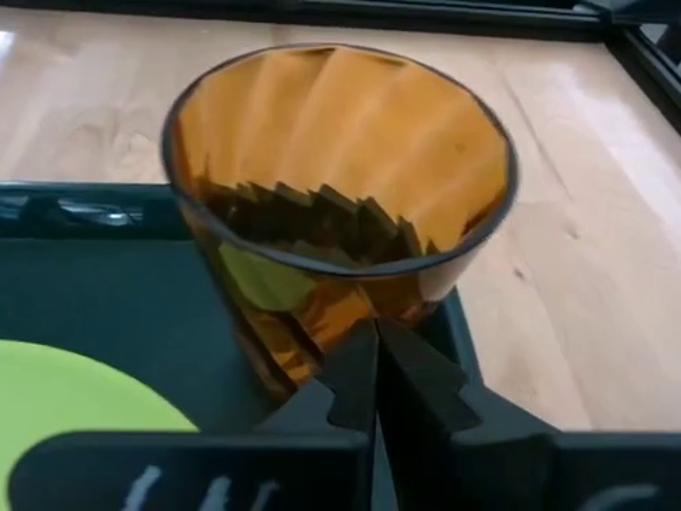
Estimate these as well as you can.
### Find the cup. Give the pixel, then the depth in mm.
295,334, 116 mm

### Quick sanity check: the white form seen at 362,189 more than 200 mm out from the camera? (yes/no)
This photo doesn't show any white form.

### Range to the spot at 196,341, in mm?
196 mm

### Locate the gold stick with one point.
I don't see any gold stick in this image.

